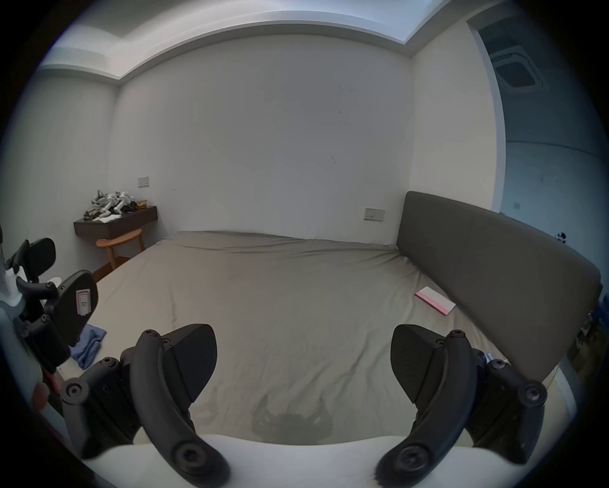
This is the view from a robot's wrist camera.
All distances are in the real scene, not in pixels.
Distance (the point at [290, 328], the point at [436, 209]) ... 1.091 meters.
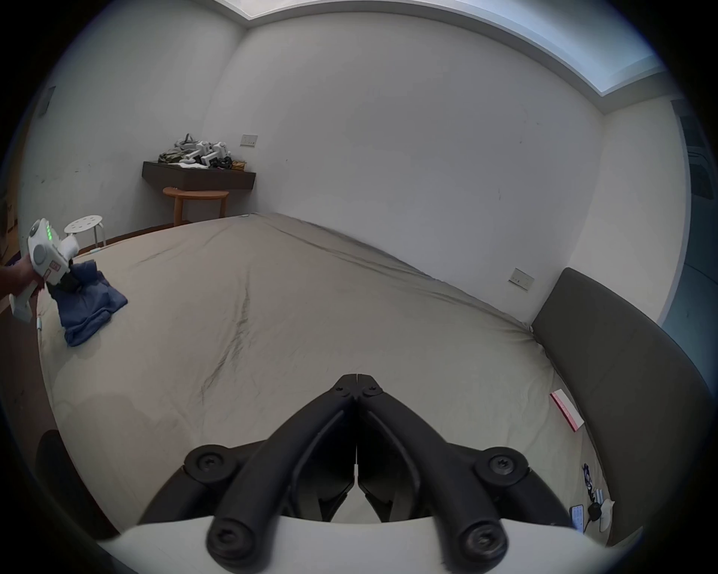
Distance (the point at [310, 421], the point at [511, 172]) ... 1.441 meters.
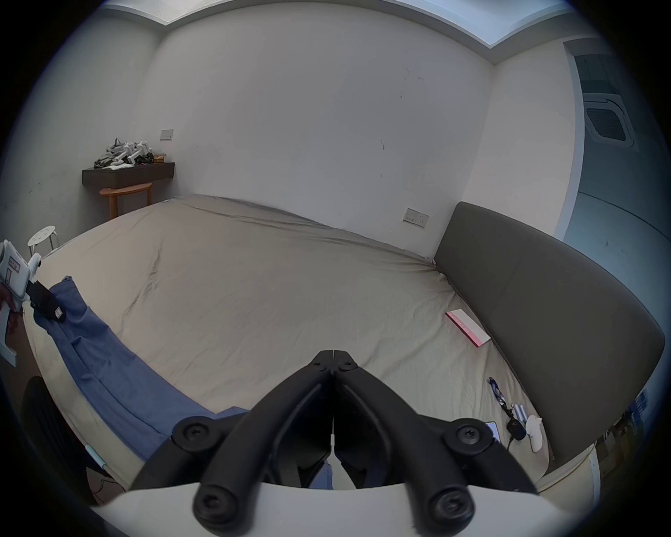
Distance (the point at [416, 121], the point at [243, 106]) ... 1.200 meters.
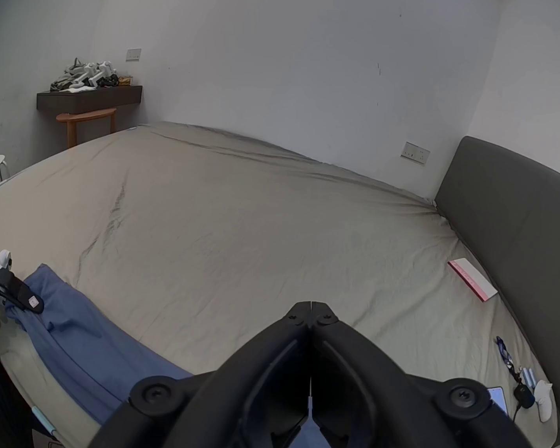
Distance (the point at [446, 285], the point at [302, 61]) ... 1.294 meters.
